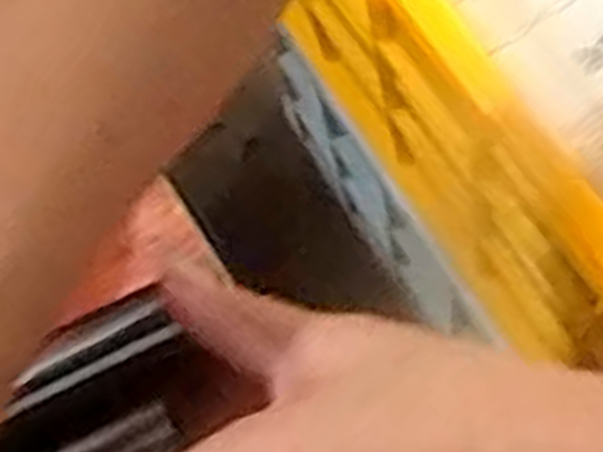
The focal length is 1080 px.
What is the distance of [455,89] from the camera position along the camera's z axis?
1.680 ft

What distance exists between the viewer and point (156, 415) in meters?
0.320

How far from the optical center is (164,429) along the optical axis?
32.0cm

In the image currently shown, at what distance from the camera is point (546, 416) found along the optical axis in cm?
25.9

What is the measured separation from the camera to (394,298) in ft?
3.249

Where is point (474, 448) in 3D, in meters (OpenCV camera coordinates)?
(0.041, 0.053, 0.261)

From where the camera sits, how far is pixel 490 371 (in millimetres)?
271

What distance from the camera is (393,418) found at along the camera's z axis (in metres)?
0.266

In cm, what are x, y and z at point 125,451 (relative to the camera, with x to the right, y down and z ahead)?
(-4.9, 6.3, 31.8)

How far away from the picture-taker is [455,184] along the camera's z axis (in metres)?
0.651

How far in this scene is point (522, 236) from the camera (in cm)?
56.1
